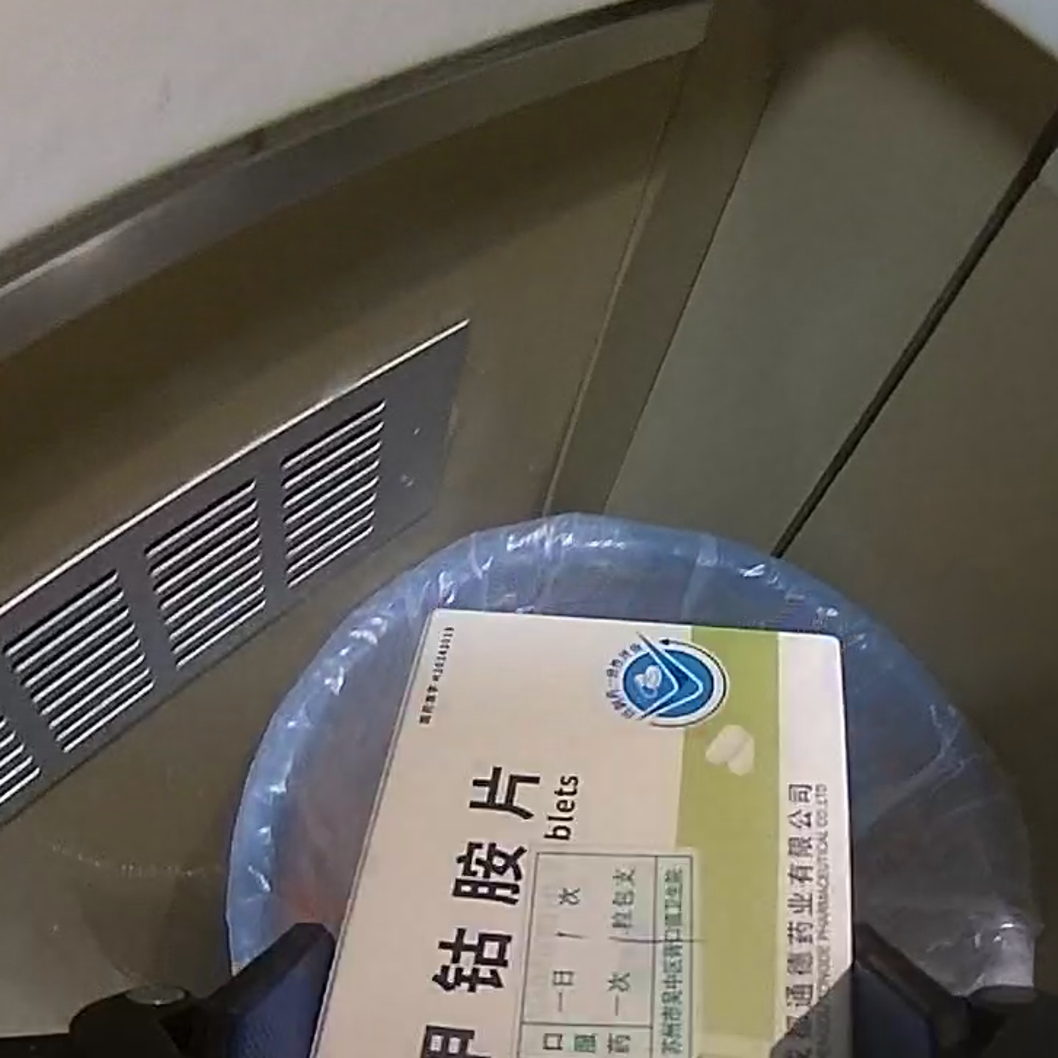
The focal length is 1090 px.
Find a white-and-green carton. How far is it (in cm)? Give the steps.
Location: (584, 1022)
Edges: (342, 934), (849, 947)
Span in the image = sqrt((849 - 342)^2 + (947 - 934)^2) = 507 px
Real span ≈ 6.6 cm
Depth = focal length * real span / span in the image = 1090 * 6.6 / 507 = 14.2 cm
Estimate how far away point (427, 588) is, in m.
0.325
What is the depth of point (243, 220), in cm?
16.1
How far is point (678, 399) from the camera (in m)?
0.364
